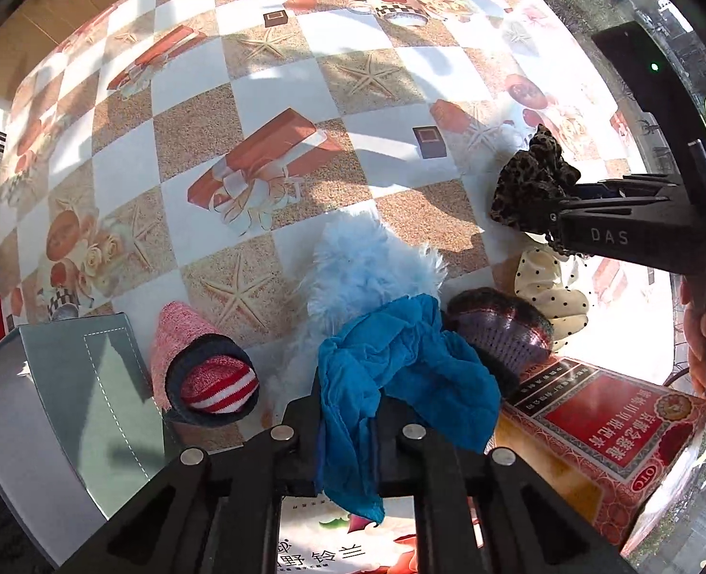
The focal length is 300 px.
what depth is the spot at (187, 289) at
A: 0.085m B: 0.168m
B
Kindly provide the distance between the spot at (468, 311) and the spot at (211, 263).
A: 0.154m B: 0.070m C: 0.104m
A
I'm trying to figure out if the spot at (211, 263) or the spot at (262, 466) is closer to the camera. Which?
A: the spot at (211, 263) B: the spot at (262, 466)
B
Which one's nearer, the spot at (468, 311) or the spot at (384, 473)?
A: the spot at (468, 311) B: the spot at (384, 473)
B
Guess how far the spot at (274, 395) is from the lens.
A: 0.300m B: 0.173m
B
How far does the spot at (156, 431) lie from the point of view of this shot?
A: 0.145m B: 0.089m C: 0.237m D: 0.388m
A
